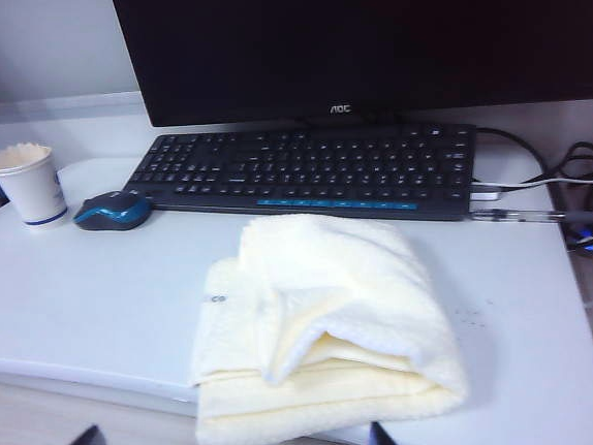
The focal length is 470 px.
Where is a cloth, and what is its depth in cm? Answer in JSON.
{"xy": [324, 335], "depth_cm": 31.0}
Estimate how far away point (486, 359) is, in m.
0.324
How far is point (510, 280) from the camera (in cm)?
38.6
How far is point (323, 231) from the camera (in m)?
0.404
